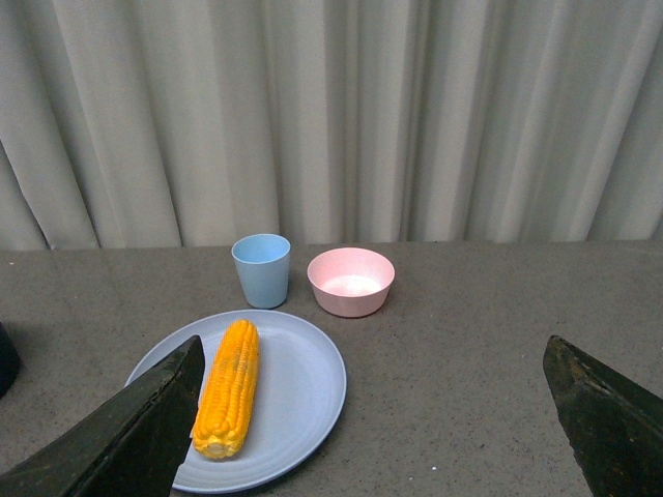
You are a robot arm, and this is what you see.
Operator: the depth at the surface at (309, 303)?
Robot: around 22.9 inches
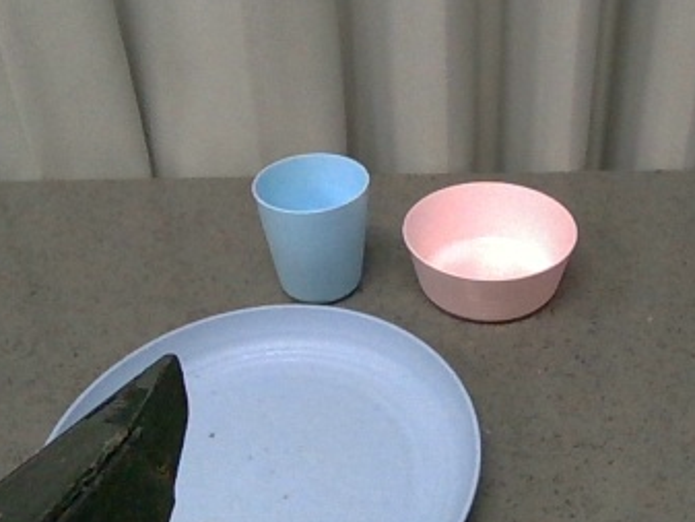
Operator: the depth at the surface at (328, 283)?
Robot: around 22.2 inches
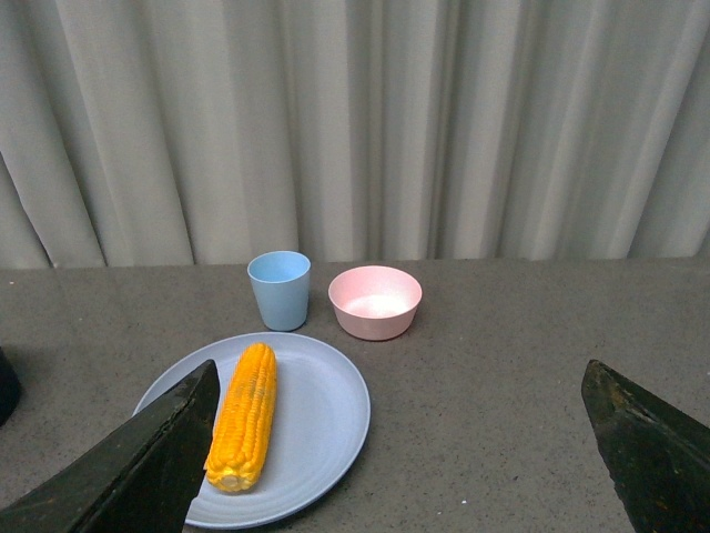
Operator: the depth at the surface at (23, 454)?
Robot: around 16.2 inches
